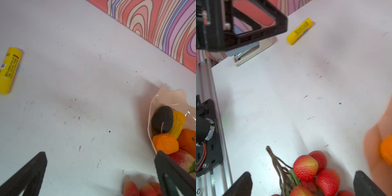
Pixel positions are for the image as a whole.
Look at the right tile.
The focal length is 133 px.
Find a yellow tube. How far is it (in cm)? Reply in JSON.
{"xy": [299, 30], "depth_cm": 41.8}
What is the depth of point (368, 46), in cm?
34.9
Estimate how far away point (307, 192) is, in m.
0.186
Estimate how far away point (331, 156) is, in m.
0.263
